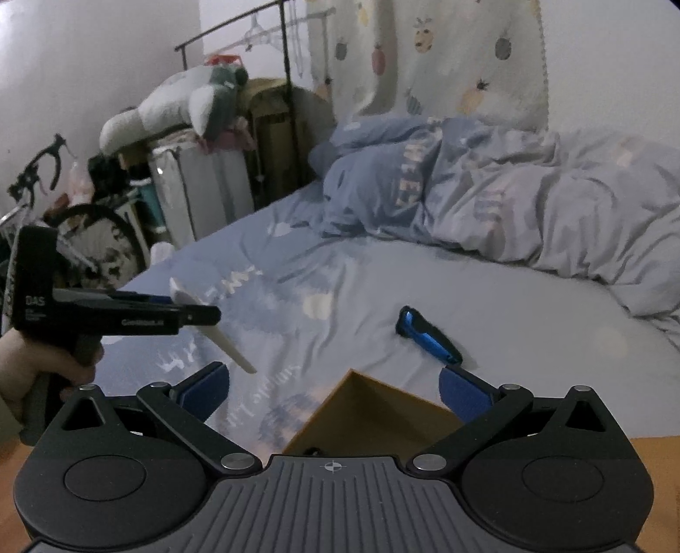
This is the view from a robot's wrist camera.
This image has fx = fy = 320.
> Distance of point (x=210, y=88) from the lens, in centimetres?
97.7 centimetres, roughly.
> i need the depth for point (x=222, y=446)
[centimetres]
Approximately 5.9 centimetres.
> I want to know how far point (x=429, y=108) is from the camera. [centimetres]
Roughly 120.6 centimetres from the viewpoint.
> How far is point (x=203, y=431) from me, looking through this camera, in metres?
0.064 metres or so.
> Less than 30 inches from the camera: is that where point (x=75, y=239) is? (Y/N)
N
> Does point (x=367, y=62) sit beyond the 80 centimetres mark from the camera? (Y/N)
Y
